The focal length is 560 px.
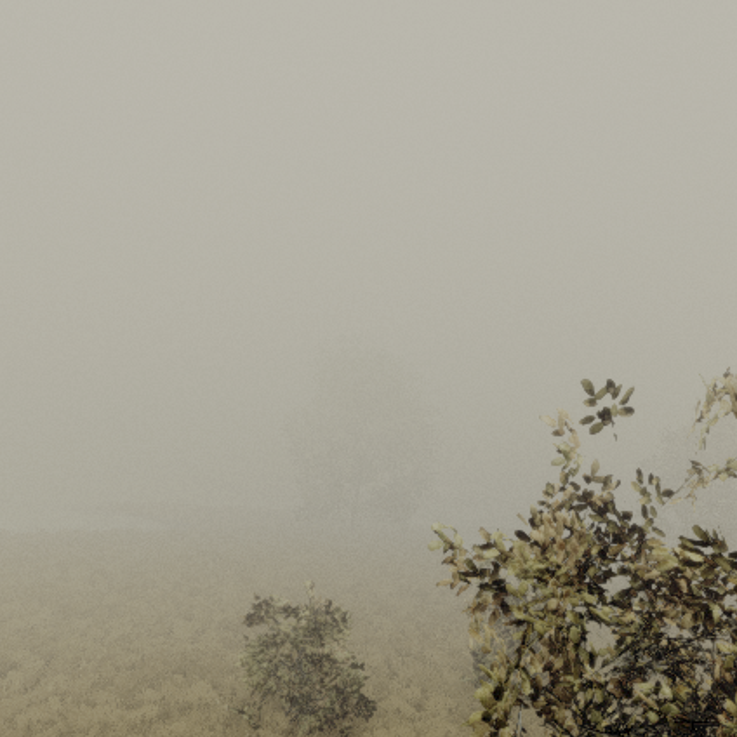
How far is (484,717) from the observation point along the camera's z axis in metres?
3.28

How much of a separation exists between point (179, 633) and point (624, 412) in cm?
1737

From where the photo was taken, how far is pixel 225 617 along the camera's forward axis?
19200 millimetres

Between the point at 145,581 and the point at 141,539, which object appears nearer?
the point at 145,581

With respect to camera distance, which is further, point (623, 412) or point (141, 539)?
point (141, 539)

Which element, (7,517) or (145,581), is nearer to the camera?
(145,581)

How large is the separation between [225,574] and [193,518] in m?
24.9

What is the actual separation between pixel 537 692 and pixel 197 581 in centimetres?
2407

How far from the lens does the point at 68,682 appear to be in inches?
523

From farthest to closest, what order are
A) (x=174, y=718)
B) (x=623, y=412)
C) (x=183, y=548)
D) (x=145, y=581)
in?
1. (x=183, y=548)
2. (x=145, y=581)
3. (x=174, y=718)
4. (x=623, y=412)

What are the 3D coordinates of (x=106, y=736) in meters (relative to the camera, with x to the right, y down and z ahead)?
(-5.11, 7.35, 11.04)

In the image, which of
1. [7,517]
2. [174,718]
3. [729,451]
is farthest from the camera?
[7,517]

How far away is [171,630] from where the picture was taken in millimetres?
19161

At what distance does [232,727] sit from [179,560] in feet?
62.6

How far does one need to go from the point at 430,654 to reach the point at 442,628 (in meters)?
3.38

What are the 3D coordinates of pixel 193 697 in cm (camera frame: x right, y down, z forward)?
(-394, 764, 1266)

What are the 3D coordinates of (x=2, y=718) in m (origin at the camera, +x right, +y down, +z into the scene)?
(-7.45, 7.31, 11.77)

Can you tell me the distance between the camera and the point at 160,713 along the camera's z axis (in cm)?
1258
